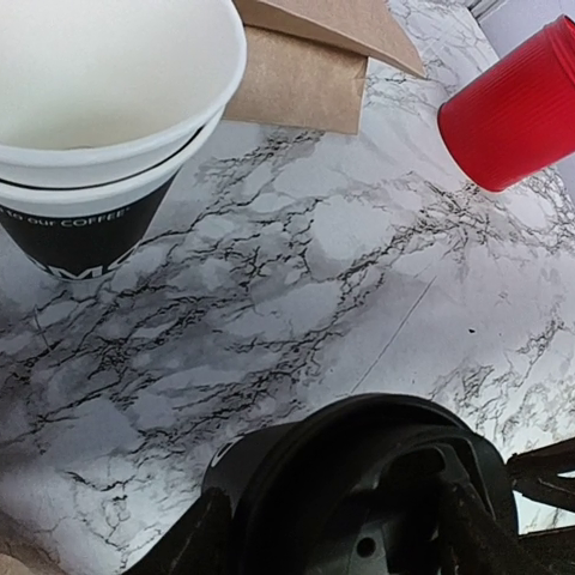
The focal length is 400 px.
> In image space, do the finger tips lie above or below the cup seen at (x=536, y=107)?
Below.
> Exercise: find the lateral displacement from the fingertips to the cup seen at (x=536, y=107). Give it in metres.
Right: 0.161 metres.
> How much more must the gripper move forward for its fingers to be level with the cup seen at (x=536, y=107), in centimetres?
24.2 centimetres.
